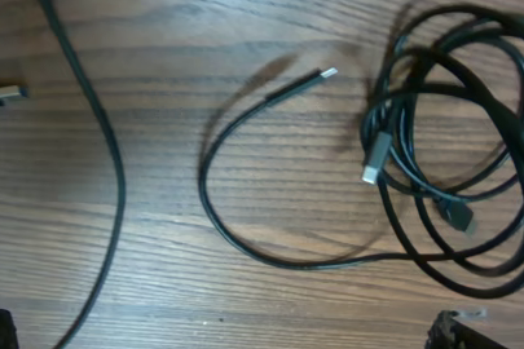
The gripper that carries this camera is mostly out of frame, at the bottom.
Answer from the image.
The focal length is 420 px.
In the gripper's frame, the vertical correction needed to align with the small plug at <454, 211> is 7.1 cm down.
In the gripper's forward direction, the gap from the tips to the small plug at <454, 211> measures 18.5 cm.
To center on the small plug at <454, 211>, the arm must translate right.
